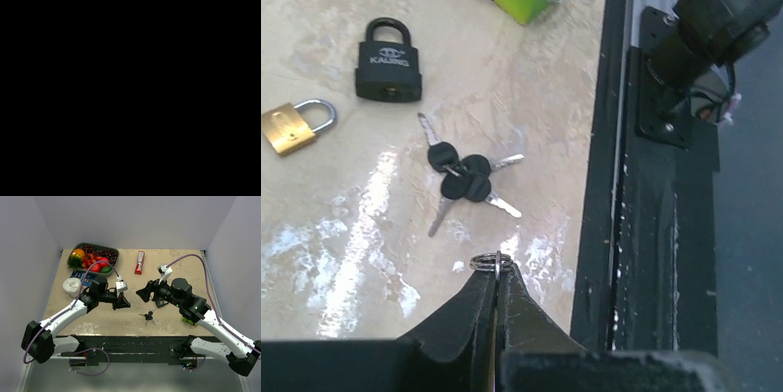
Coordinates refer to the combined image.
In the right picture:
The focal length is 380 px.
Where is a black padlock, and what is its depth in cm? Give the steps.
Position in the image: (389, 62)
Edge pixels: (358, 60), (418, 60)
Apparent size = 418 - 358 = 60 px
Real size: about 5.1 cm
Distance from the camera = focal length * real size / apparent size = 380 * 5.1 / 60 = 32.3 cm
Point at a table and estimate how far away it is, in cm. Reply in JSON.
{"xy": [302, 263], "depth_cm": 28.3}
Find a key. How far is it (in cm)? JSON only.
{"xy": [464, 176], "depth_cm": 33.2}
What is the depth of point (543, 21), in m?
0.443
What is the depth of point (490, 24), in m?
0.416
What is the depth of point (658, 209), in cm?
39.7
